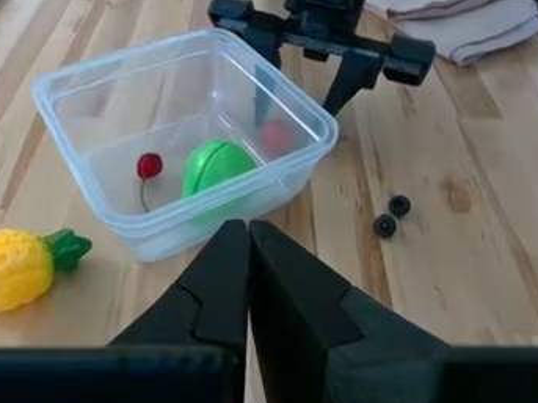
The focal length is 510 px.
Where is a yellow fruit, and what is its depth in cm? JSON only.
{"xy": [8, 262], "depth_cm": 29.0}
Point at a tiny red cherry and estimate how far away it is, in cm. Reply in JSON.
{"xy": [151, 162], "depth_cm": 38.6}
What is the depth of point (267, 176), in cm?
29.9
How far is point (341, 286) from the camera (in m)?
0.07
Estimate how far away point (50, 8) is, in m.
0.59
